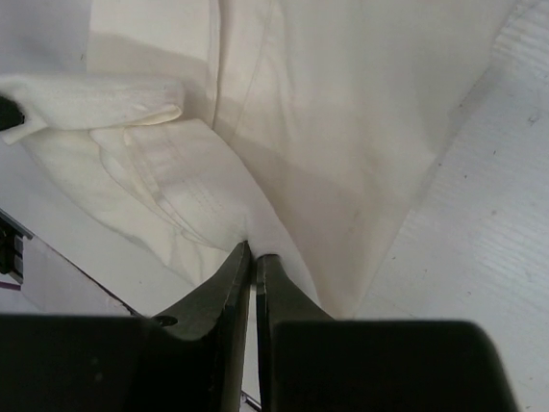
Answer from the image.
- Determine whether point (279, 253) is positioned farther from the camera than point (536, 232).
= No.
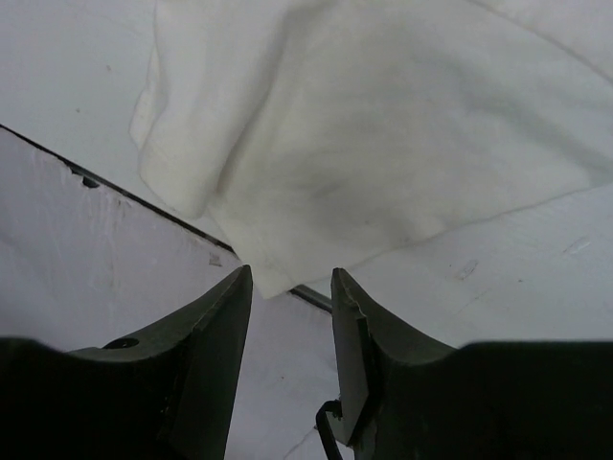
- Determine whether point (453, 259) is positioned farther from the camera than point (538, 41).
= Yes.
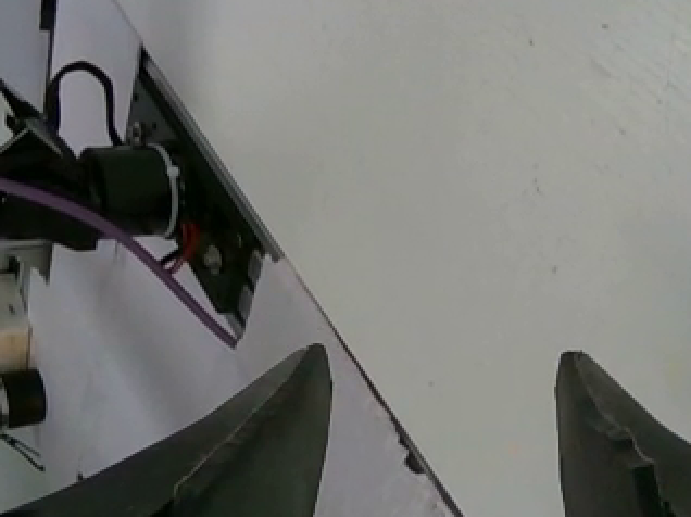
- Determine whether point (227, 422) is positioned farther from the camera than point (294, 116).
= No.
